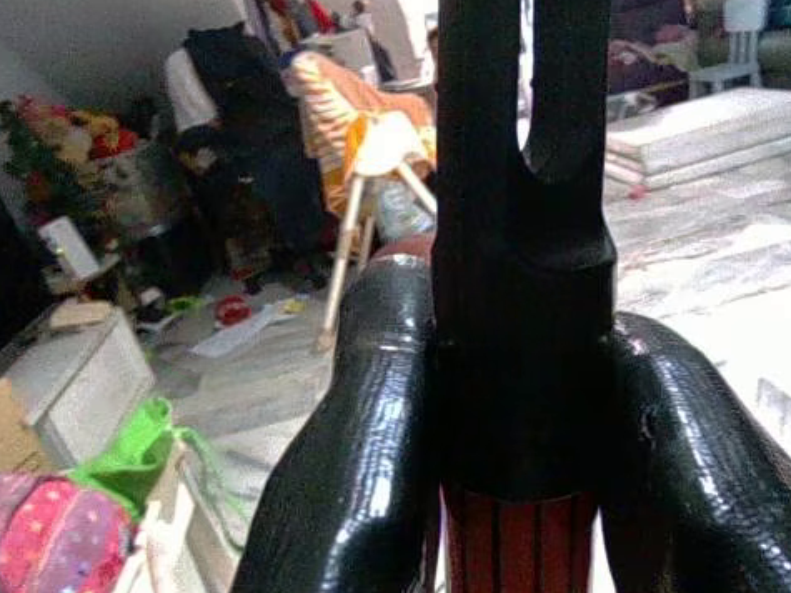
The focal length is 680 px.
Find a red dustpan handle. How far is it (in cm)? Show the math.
Position in the image: (515, 590)
Edge pixels: (450, 590), (588, 590)
Size in the image = 588 - 450 = 138 px
True size ~ 1.9 cm
Distance from the camera = focal length * true size / size in the image = 680 * 1.9 / 138 = 9.4 cm
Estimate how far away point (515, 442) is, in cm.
7.8
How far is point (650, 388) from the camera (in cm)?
7.1
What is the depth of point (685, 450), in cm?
6.3
